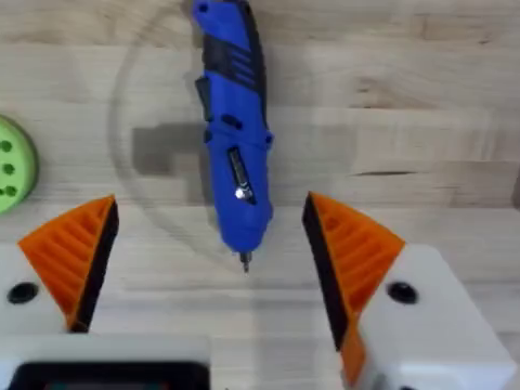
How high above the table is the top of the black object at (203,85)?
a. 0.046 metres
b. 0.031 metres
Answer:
b
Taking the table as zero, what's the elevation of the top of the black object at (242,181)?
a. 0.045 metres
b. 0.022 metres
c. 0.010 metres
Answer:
a
